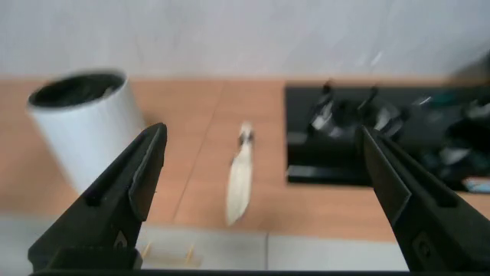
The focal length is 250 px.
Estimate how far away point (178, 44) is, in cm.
84.1
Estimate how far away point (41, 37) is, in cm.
88.5
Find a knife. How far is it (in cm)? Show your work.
Location: (239, 180)
Edges: (229, 172), (251, 174)
Size in the image = sqrt((251 - 229)**2 + (174 - 172)**2) = 22 px
True size ~ 4.5 cm
Distance from the camera = focal length * true size / size in the image = 250 * 4.5 / 22 = 51.1 cm
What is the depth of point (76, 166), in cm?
38.5
